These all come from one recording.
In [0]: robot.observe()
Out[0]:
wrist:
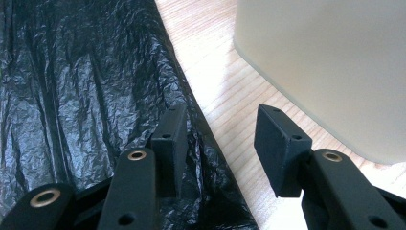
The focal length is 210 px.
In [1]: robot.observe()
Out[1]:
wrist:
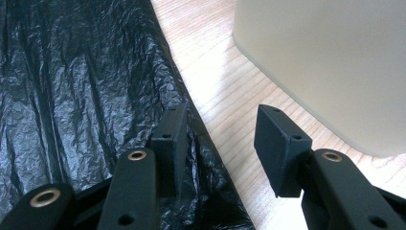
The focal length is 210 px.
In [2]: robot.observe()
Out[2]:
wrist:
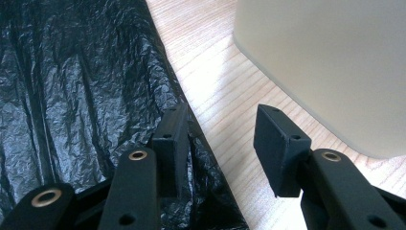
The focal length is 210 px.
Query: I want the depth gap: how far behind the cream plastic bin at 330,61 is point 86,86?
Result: about 48 mm
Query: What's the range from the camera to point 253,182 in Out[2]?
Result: about 116 mm
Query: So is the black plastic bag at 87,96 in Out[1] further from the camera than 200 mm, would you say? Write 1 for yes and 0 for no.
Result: 0
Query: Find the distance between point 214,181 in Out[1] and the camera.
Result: about 109 mm
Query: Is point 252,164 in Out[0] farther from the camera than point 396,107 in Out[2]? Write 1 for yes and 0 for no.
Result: 1
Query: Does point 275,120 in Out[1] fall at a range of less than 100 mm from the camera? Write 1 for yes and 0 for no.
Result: 1
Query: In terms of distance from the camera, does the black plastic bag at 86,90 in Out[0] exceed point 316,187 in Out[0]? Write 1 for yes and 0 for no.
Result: 1
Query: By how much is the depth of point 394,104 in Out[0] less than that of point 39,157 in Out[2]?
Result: 27 mm
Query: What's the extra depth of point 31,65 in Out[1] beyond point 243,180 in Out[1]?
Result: about 25 mm
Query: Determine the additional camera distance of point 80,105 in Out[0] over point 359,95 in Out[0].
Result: about 31 mm
